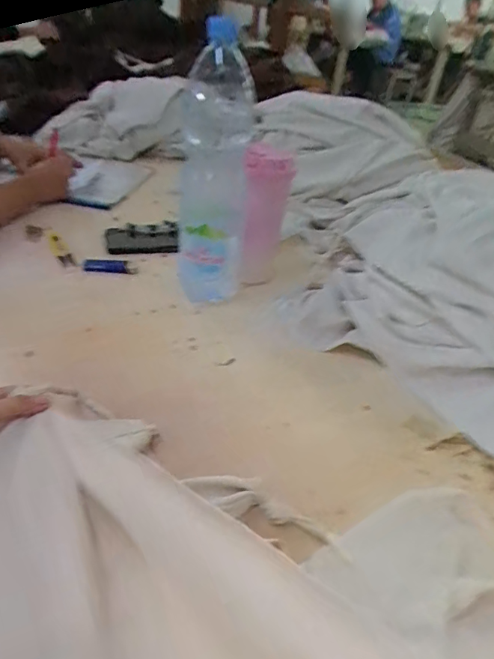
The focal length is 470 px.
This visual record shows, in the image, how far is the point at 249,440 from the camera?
0.493 metres

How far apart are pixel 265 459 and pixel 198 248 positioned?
0.276 metres

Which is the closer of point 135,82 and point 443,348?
point 443,348

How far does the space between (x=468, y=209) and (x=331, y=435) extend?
354mm

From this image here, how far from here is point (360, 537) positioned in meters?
0.383

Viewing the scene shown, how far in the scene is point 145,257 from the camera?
763mm

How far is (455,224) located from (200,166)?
324mm

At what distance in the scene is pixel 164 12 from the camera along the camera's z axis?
5.992 ft

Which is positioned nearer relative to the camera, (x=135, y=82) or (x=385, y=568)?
(x=385, y=568)

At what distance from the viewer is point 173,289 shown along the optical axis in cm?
66.7

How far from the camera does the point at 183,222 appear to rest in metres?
0.634

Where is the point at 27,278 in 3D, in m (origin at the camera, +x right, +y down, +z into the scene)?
(-0.323, -0.074, 0.698)

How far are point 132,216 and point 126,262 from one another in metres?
0.227

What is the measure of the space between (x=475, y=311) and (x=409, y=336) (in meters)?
0.082

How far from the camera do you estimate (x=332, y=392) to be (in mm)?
549

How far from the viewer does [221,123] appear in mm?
497

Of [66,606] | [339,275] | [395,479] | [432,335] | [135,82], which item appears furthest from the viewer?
[135,82]

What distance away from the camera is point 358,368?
571mm

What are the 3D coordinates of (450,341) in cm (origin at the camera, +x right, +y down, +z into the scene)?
(24.1, 1.4, 56.1)

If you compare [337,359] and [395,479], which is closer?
[395,479]

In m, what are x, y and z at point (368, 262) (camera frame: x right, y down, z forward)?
(0.172, -0.095, 0.672)

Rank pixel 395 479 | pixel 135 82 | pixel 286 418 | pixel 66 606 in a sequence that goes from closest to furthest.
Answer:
1. pixel 66 606
2. pixel 395 479
3. pixel 286 418
4. pixel 135 82

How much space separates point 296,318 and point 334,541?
298 millimetres
